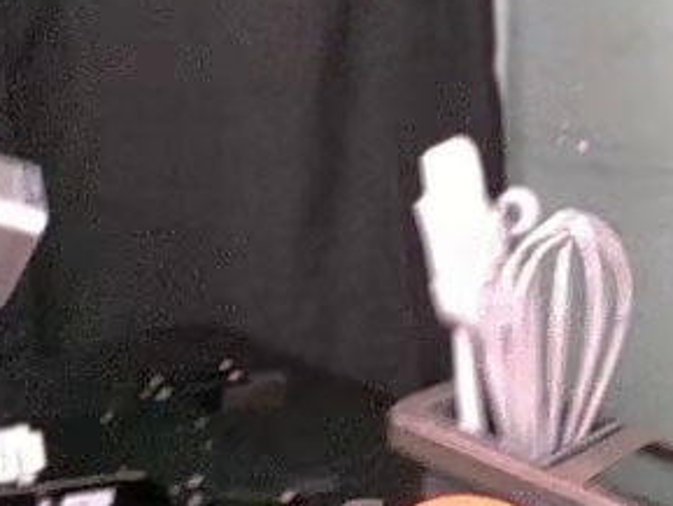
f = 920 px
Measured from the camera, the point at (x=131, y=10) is 824 mm away.
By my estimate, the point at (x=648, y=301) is 903 mm from the camera.
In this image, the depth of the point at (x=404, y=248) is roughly 1010 mm.
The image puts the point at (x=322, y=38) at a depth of 909 mm.
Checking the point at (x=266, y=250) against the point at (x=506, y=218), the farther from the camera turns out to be the point at (x=266, y=250).
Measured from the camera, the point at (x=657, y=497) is 295 mm away.
